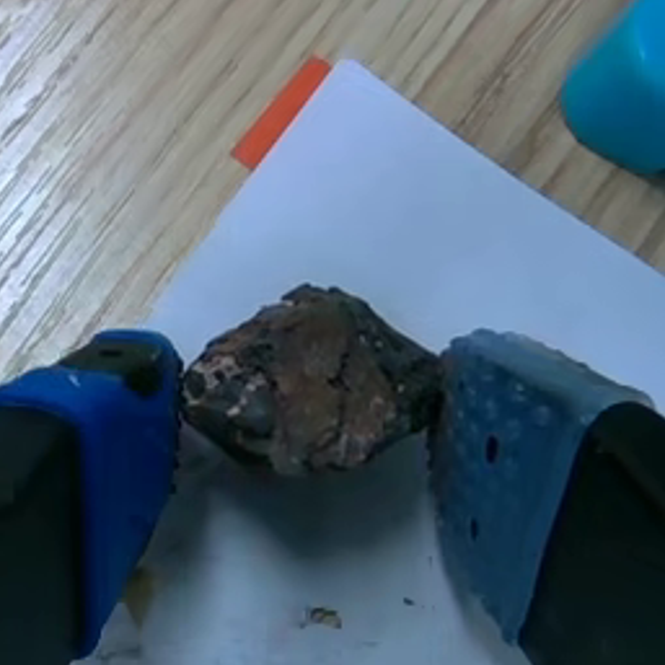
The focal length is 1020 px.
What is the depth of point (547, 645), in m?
0.12
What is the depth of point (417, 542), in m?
0.12
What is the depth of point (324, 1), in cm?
14.1
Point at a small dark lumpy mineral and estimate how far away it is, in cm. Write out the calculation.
Pixel: (314, 386)
Edges: (234, 331), (387, 447)
Span in pixels = √((387 − 234)² + (447 − 331)²) = 192 px
True span ≈ 2.3 cm
Depth = focal length × true span ÷ span in pixels = 1020 × 2.3 ÷ 192 = 12.2 cm
